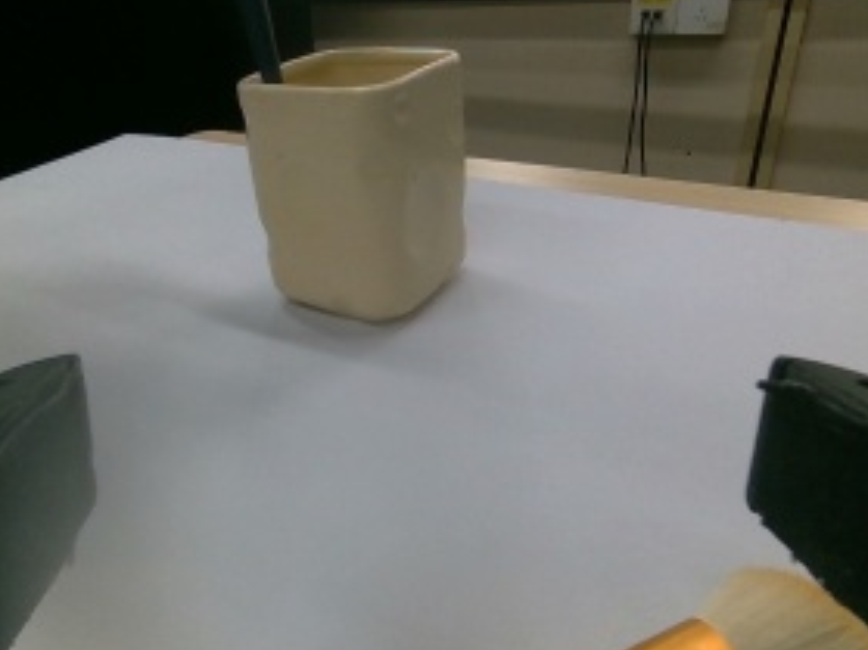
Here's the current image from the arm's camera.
Is the cup seen at (359, 178) small enough across to fit a 0.05m opening?
no

How long do you think the cup seen at (359, 178) is?
around 0.137m

The cup seen at (359, 178) is how far from the camera?
around 0.275m

